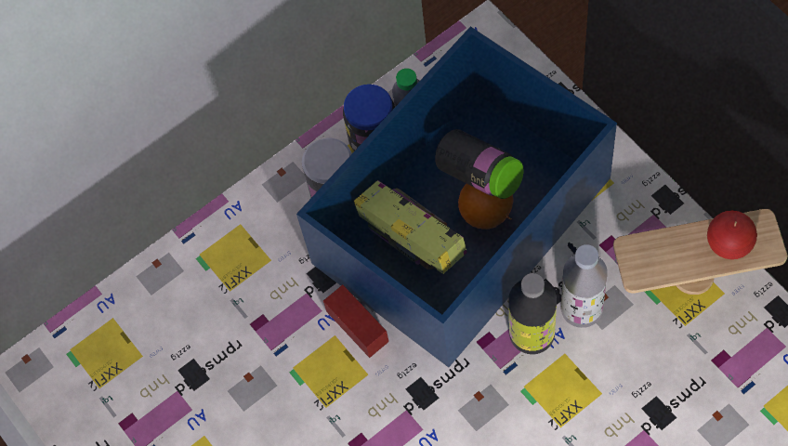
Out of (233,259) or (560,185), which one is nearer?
(560,185)

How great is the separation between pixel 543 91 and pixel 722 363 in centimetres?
45.8

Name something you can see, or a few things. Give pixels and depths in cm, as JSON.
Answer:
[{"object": "block", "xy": [356, 321], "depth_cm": 213.0}, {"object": "bottle", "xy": [531, 314], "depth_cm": 201.4}]

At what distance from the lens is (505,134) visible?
2.29 m

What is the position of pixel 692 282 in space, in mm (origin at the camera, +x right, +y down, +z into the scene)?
(426, 85, 2153)

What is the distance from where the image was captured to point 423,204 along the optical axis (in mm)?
2245

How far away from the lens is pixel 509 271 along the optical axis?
2.10m

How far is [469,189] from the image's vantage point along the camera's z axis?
2.17 metres

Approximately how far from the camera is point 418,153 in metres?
2.28

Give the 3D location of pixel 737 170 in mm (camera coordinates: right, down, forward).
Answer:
(592, -91, 2605)

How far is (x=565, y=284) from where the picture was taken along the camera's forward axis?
6.721 feet

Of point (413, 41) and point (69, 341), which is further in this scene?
point (413, 41)

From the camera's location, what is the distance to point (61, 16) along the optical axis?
6.801ft

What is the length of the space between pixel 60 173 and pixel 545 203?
30.92 inches

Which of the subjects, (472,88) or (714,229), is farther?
(472,88)

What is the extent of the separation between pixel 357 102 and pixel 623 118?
2.694ft

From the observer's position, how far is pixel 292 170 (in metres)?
2.29

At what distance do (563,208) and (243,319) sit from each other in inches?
19.21
